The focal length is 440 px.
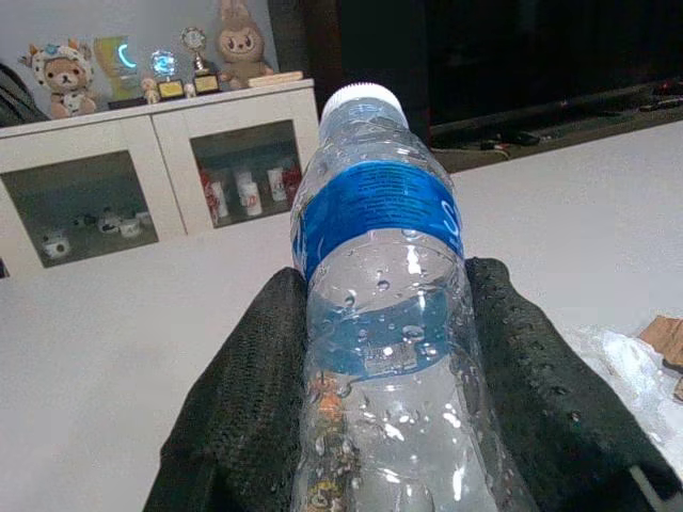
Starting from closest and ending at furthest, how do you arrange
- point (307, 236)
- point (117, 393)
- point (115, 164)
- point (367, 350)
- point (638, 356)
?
point (367, 350)
point (307, 236)
point (638, 356)
point (117, 393)
point (115, 164)

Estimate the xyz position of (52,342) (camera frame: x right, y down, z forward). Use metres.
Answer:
(-0.268, 0.083, 0.404)

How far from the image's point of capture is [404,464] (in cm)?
6.8

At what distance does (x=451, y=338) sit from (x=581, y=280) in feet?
1.12

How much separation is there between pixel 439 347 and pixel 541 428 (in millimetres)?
21

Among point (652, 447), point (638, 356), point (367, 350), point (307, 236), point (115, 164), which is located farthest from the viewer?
point (115, 164)

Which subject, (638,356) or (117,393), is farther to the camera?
(117,393)

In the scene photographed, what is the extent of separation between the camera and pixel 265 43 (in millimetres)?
1281

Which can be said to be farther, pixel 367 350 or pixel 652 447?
pixel 367 350

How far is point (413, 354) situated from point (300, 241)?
4.3 centimetres

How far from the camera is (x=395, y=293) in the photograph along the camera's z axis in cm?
8.3

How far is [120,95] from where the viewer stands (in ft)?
3.71

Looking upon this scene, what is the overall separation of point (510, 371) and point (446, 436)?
1.4 centimetres

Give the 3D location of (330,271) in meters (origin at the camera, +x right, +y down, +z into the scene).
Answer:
(-0.003, 0.004, 0.090)

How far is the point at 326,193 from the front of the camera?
0.341 feet

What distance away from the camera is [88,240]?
3.305 ft

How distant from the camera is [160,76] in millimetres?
1146

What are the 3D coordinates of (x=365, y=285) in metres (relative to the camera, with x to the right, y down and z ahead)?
(0.004, 0.006, 0.085)

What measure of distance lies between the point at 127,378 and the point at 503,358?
13.19 inches

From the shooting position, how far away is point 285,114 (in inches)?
40.35

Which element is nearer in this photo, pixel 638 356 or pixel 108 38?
pixel 638 356

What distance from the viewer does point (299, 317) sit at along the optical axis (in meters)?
0.08

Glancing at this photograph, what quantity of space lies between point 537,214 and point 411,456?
50.3cm
